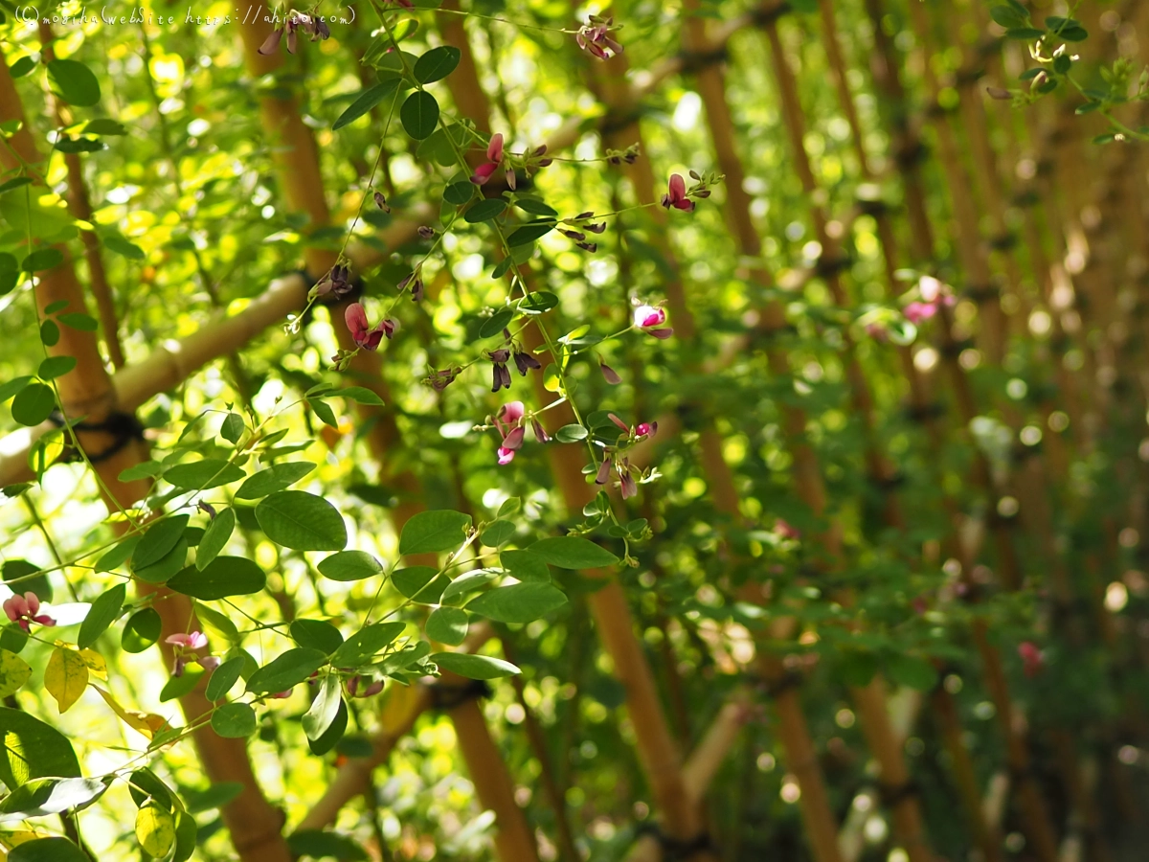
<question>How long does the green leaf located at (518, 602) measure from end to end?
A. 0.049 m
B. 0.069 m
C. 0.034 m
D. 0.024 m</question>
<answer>C. 0.034 m</answer>
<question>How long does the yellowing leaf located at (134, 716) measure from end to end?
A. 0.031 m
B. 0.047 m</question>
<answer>A. 0.031 m</answer>
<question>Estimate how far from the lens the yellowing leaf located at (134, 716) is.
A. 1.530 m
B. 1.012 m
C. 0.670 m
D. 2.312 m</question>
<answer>C. 0.670 m</answer>
